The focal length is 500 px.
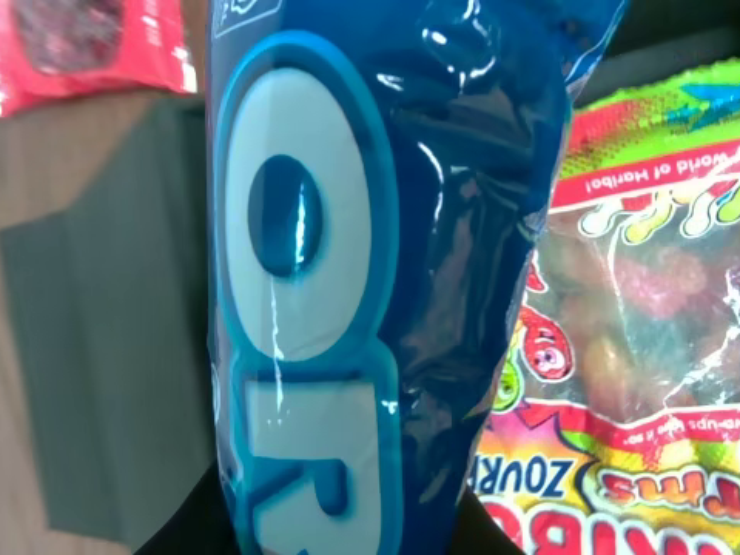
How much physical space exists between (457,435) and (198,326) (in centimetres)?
20.9

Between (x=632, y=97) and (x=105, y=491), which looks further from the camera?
(x=105, y=491)

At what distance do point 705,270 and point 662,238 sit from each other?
1.4 cm

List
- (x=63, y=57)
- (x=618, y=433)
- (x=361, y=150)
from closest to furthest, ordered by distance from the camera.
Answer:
(x=361, y=150) → (x=618, y=433) → (x=63, y=57)

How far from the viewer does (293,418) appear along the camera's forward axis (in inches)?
2.19

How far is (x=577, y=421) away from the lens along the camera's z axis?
0.520 feet

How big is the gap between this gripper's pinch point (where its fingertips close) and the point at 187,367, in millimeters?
179

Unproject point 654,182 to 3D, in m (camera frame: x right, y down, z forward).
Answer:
(0.075, -0.025, 0.138)

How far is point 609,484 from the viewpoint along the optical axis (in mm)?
156

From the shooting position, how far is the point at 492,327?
61 millimetres

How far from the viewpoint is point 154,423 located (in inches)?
10.42

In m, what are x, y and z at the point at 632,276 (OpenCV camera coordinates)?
(0.073, 0.000, 0.146)

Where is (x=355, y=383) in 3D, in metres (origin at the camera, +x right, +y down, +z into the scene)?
(-0.002, 0.012, 0.055)

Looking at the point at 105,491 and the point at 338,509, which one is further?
the point at 105,491

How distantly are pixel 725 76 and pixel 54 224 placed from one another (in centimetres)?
31.5

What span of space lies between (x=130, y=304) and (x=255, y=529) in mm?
235

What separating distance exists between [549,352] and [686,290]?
40mm

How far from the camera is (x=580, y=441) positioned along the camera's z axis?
15.9cm

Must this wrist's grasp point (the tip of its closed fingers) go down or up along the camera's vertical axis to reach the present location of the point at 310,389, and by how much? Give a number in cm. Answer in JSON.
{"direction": "up", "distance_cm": 2.2}

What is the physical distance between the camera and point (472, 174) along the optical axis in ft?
0.182

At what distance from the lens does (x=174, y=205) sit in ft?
0.801

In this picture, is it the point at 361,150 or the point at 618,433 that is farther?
the point at 618,433

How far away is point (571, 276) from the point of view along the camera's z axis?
0.152 meters

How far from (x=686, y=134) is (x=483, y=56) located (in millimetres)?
107

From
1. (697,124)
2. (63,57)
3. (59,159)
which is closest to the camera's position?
(697,124)

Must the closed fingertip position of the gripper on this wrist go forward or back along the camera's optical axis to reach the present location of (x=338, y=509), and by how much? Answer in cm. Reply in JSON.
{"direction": "back", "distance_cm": 3.8}

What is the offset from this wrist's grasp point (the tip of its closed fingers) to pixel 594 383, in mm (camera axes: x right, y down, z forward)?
(75, -2, 60)
